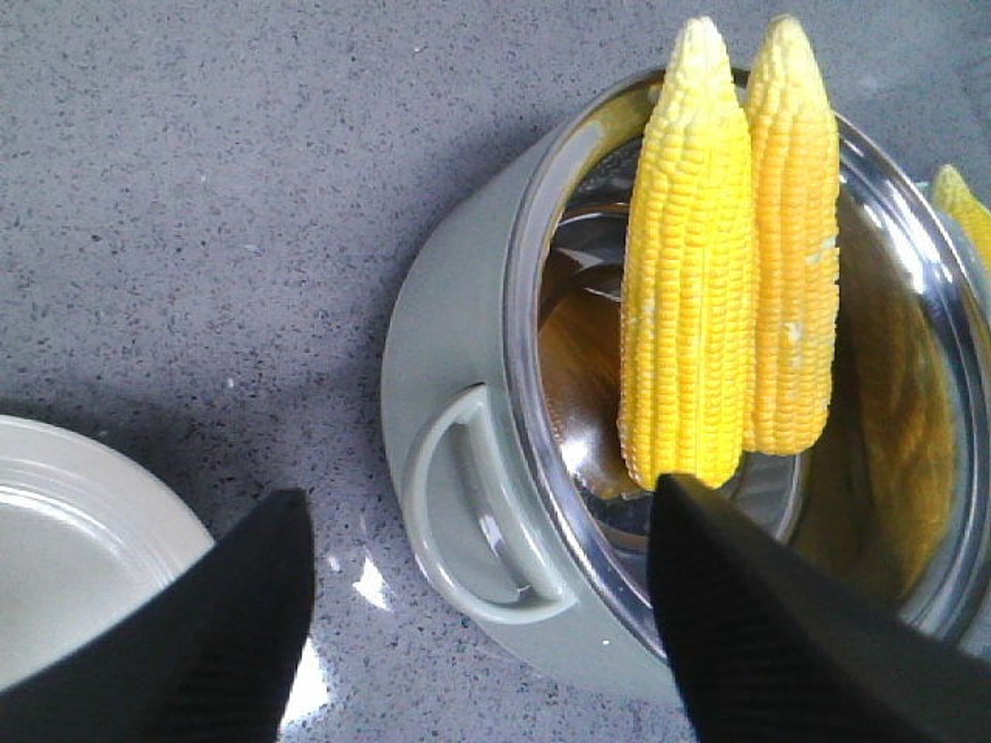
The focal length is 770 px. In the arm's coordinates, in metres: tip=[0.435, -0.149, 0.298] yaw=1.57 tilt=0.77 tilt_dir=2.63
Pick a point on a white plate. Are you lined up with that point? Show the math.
White plate: pixel (98, 534)
Spot straight below the gripper: (234, 545)
Offset right in the image ≈ -0.049 m
Offset up in the image ≈ 0.004 m
Image right, in the arm's axes = (cos(yaw), sin(yaw)) = (cos(1.57), sin(1.57)) = (0.001, 1.000)
Image up, in the arm's axes = (-sin(yaw), cos(yaw)) = (-1.000, 0.001)
Move = offset right × image right + offset up × image up = -0.049 × (0.001, 1.000) + 0.004 × (-1.000, 0.001) = (-0.004, -0.049) m
Target = tip + move = (0.435, -0.149) + (-0.004, -0.049) = (0.431, -0.198) m
Distance to move = √((-0.004)² + (-0.049)²) = 0.049 m
Lined up (within 0.02 m)? 0.049 ≥ 0.02, so no
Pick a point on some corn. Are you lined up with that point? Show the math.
Corn: pixel (686, 316)
Spot straight below the gripper: (234, 545)
Offset right in the image ≈ 0.128 m
Offset up in the image ≈ 0.079 m
Image right, in the arm's axes = (cos(yaw), sin(yaw)) = (cos(1.57), sin(1.57)) = (0.001, 1.000)
Image up, in the arm's axes = (-sin(yaw), cos(yaw)) = (-1.000, 0.001)
Move = offset right × image right + offset up × image up = 0.128 × (0.001, 1.000) + 0.079 × (-1.000, 0.001) = (-0.079, 0.128) m
Target = tip + move = (0.435, -0.149) + (-0.079, 0.128) = (0.356, -0.021) m
Distance to move = √((-0.079)² + 0.128²) = 0.150 m
Lined up (within 0.02 m)? 0.150 ≥ 0.02, so no
